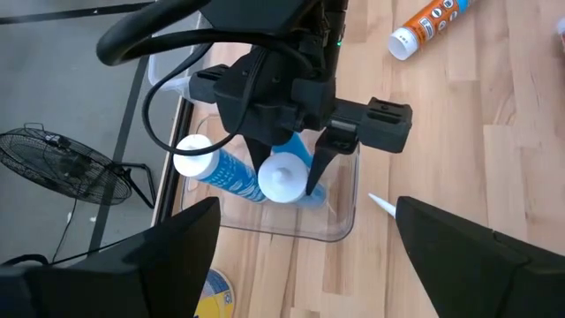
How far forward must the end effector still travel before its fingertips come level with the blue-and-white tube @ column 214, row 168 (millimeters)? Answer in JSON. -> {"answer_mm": 195}
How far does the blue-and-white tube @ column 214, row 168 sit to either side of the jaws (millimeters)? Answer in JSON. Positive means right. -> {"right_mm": -87}
